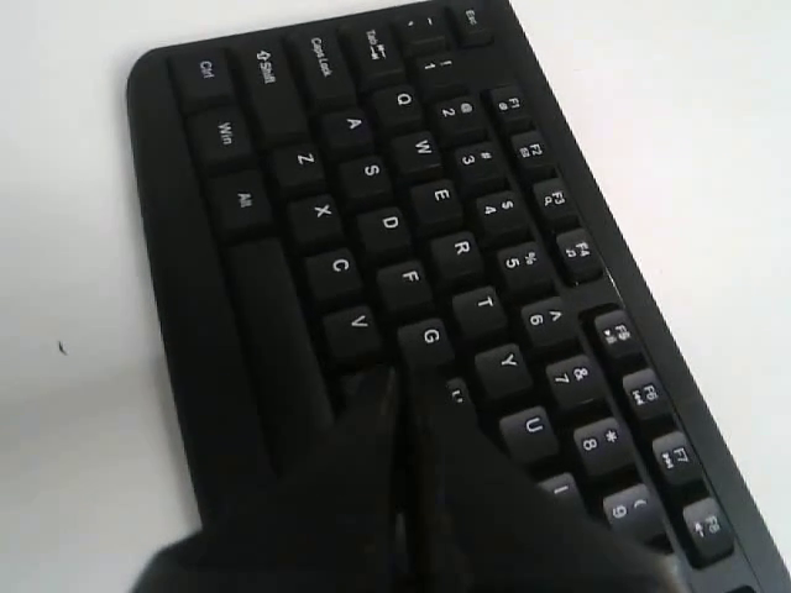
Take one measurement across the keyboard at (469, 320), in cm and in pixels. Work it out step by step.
Actual span ≈ 14.6 cm
Edge pixels: (169, 373), (647, 289)
Span in the image = √((647 − 169)² + (373 − 289)²) = 485 px
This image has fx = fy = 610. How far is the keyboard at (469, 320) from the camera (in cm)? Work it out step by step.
Depth = focal length × actual span / span in the image = 610 × 14.6 / 485 = 18.4 cm
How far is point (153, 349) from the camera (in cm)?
18.3
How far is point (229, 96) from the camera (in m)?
0.197
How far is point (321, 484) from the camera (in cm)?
7.3
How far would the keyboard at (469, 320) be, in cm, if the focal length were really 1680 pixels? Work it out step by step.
Depth = focal length × actual span / span in the image = 1680 × 14.6 / 485 = 50.6 cm
